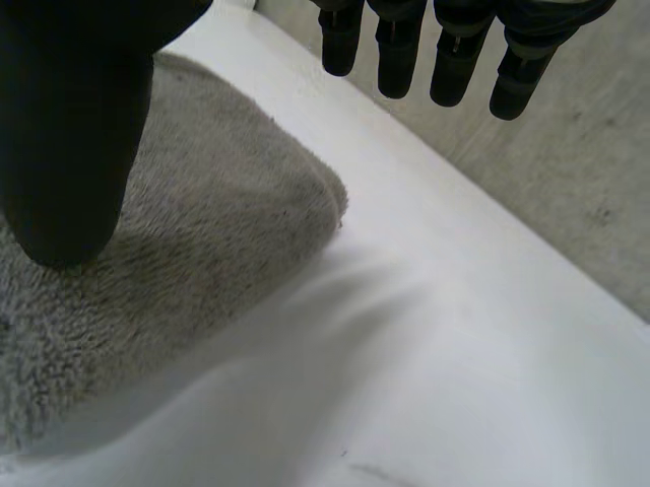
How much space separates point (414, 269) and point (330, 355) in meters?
0.14

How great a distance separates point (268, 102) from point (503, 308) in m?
0.32

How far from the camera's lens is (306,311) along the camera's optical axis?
22.4 centimetres

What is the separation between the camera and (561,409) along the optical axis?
0.27 m

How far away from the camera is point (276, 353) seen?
0.634 ft

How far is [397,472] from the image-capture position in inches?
6.89

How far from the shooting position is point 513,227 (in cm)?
54.6

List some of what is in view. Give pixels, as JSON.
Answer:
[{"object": "towel", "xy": [183, 254]}]

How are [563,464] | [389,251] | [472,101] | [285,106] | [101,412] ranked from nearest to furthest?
[101,412] → [563,464] → [389,251] → [285,106] → [472,101]

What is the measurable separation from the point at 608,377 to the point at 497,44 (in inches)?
18.57

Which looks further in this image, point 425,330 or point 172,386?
point 425,330

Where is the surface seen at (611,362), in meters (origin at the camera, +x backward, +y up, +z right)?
(-0.366, -0.113, 0.268)

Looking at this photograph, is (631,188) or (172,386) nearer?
(172,386)

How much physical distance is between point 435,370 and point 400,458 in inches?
2.68

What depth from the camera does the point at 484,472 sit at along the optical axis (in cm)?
19.7

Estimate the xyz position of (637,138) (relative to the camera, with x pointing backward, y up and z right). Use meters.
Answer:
(-0.494, 0.127, 0.394)

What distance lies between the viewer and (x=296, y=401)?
0.18 meters

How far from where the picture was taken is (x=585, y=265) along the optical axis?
0.55 metres
